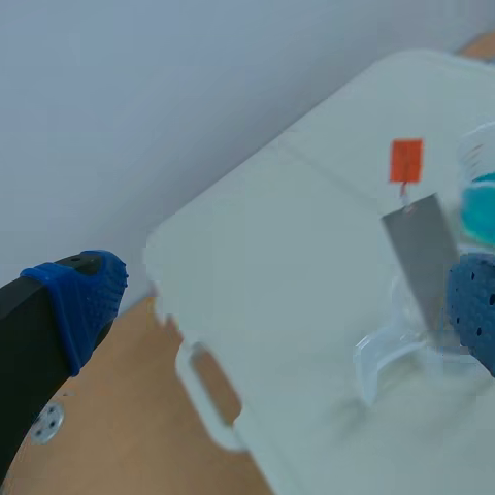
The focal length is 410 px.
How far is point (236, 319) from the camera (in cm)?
46.4
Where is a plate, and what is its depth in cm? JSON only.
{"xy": [423, 253], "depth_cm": 31.8}
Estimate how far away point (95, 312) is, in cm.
10.2
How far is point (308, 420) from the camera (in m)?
0.37
